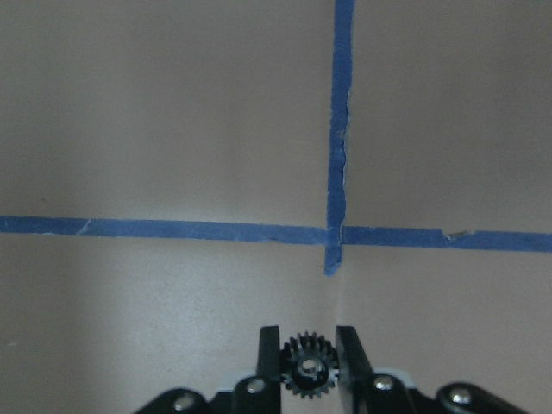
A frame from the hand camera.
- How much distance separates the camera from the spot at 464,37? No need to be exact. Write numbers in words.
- nineteen centimetres
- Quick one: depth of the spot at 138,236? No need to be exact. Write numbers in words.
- twenty-two centimetres
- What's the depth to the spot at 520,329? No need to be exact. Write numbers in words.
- twenty-one centimetres
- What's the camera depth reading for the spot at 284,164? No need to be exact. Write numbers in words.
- twenty-one centimetres
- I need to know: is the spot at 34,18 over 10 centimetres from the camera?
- yes
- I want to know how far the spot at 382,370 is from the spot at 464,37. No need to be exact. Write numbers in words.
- seventeen centimetres
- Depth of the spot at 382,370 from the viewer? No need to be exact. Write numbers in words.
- twenty-one centimetres
